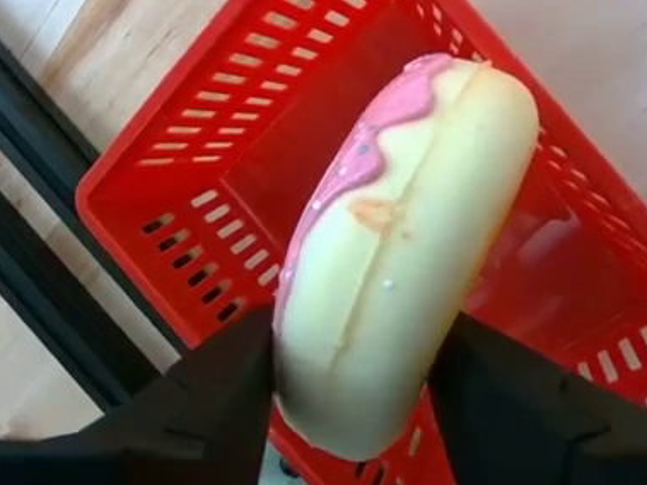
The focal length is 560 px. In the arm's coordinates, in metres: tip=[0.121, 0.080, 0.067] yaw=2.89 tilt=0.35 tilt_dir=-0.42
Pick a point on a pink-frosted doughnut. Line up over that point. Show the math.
Pink-frosted doughnut: pixel (408, 238)
Spot straight below the gripper: (353, 321)
Offset right in the picture ≈ 0.013 m
Offset up in the picture ≈ 0.025 m
Picture right, in the arm's axes = (cos(yaw), sin(yaw)) = (cos(2.89), sin(2.89)) = (-0.969, 0.249)
Picture up, in the arm's axes = (-sin(yaw), cos(yaw)) = (-0.249, -0.969)
Move = offset right * picture right + offset up * picture up = 0.013 * (-0.969, 0.249) + 0.025 * (-0.249, -0.969) = (-0.019, -0.021) m
Goal = tip + move = (0.121, 0.080) + (-0.019, -0.021) = (0.102, 0.059) m
Distance to move = sqrt((-0.019)^2 + (-0.021)^2) = 0.028 m
Already lined up (within 0.02 m)? 0.028 >= 0.02, so no
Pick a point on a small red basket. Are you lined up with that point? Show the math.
Small red basket: pixel (262, 135)
Spot straight below the gripper: (353, 321)
Offset right in the picture ≈ -0.055 m
Offset up in the picture ≈ 0.024 m
Picture right, in the arm's axes = (cos(yaw), sin(yaw)) = (cos(2.89), sin(2.89)) = (-0.969, 0.249)
Picture up, in the arm's axes = (-sin(yaw), cos(yaw)) = (-0.249, -0.969)
Move = offset right * picture right + offset up * picture up = -0.055 * (-0.969, 0.249) + 0.024 * (-0.249, -0.969) = (0.047, -0.037) m
Goal = tip + move = (0.121, 0.080) + (0.047, -0.037) = (0.168, 0.043) m
Distance to move = sqrt(0.047^2 + (-0.037)^2) = 0.060 m
Lined up (within 0.02 m)? 0.060 >= 0.02, so no
